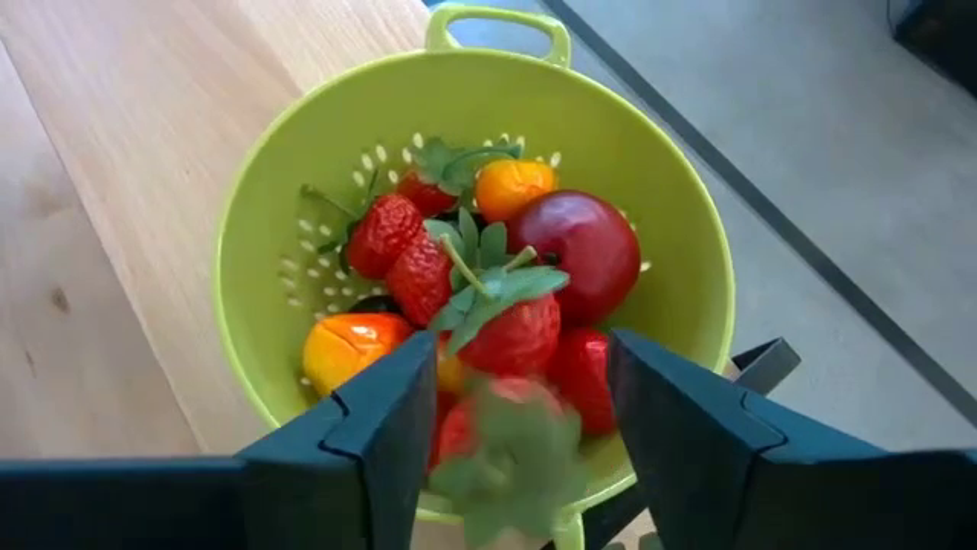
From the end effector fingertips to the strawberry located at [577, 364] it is 1.4 inches.
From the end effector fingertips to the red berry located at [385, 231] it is 3.2 inches.
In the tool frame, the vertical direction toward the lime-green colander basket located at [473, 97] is up.
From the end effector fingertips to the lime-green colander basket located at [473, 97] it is 4.5 inches.
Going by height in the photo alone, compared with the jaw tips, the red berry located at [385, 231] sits higher.
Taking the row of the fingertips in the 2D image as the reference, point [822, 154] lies above it.
